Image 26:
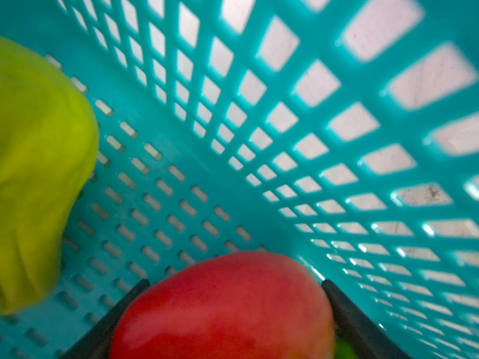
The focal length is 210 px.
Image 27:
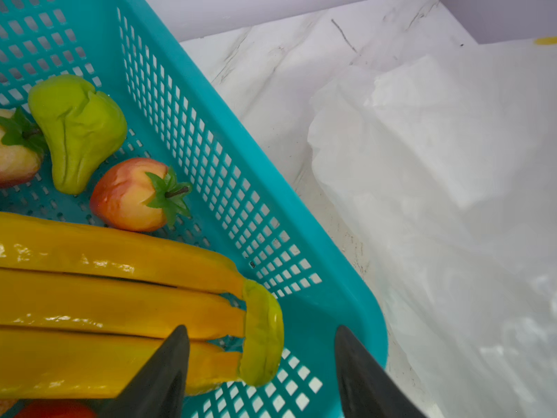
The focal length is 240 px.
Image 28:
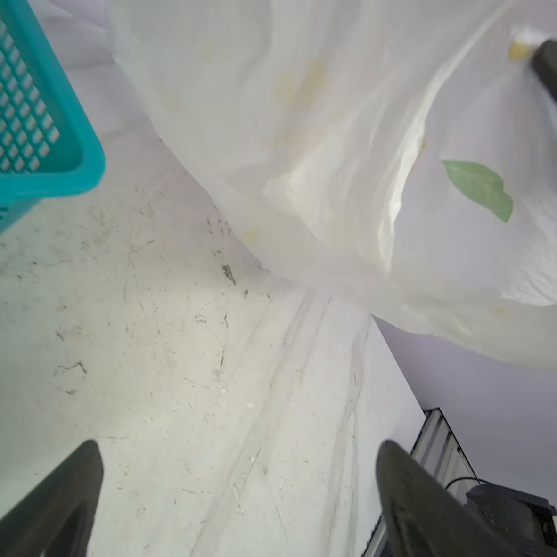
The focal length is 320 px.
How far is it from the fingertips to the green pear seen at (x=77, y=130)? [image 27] around 21 cm
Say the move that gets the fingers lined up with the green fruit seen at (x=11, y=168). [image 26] left by 6 cm / up by 6 cm
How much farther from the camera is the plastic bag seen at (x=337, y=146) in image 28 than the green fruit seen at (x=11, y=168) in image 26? 14 cm
